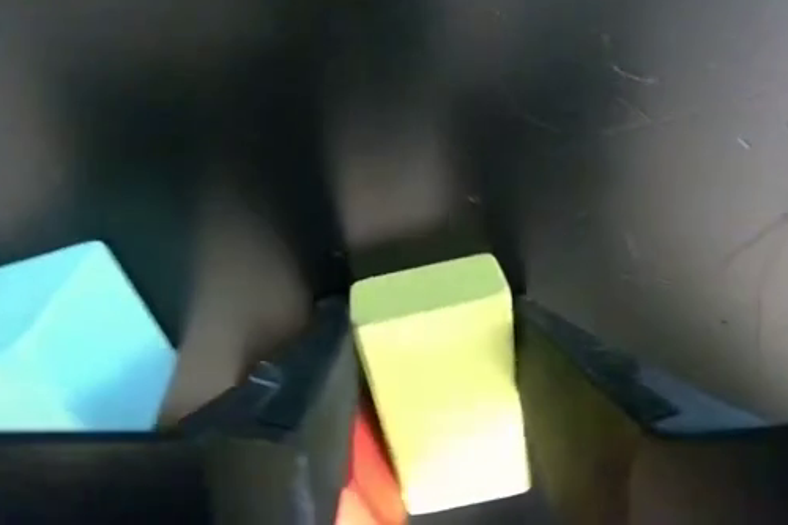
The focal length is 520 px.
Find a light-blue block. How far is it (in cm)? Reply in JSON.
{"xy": [37, 344], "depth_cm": 7.0}
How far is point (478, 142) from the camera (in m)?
0.090
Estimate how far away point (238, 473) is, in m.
0.041
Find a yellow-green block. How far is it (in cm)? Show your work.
Location: (432, 314)
Endpoints: (374, 401), (513, 371)
Size in pixels = √((513 - 374)² + (401 - 371)²) = 142 px
True size ≈ 2.7 cm
Distance from the camera = focal length · true size / size in pixels = 520 · 2.7 / 142 = 9.9 cm
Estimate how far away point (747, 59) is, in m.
0.088
